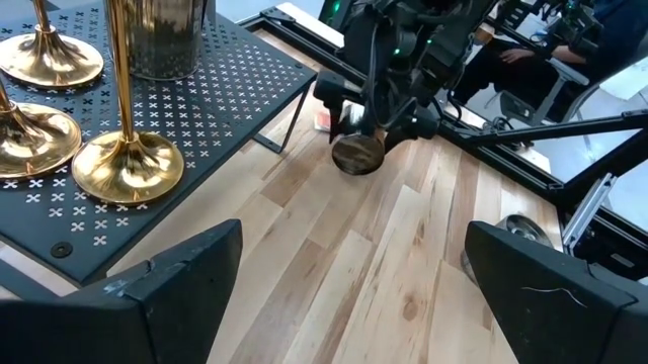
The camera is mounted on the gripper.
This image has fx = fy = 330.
closest to lens, pixel column 457, row 203 or pixel column 218, row 218 ... Pixel column 218, row 218
depth at pixel column 98, row 31 ... 30.6 cm
range to pixel column 418, row 269 ... 44.4 cm
pixel column 115, row 117 distance from lens ... 25.1 cm
